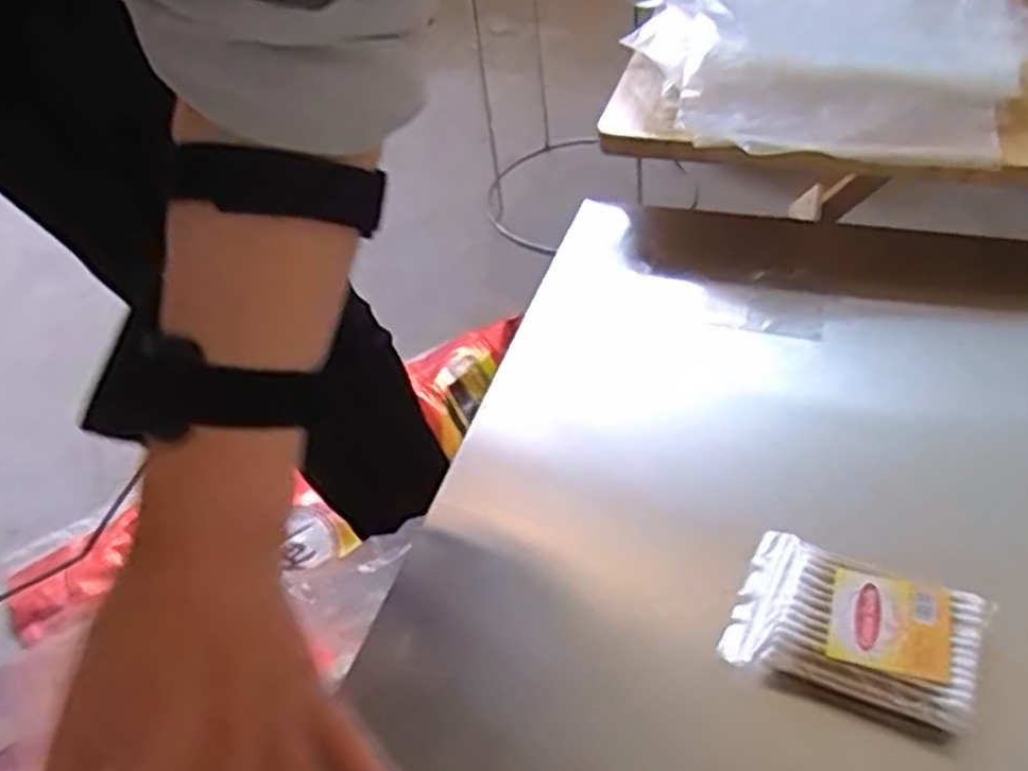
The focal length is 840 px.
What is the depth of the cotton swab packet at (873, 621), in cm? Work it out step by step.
Endpoints: (738, 590), (980, 673)
True size ≈ 10.0 cm
Size in pixels = sqrt((980 - 738)^2 + (673 - 590)^2) = 256 px
Depth = focal length * true size / size in pixels = 840 * 10.0 / 256 = 32.8 cm
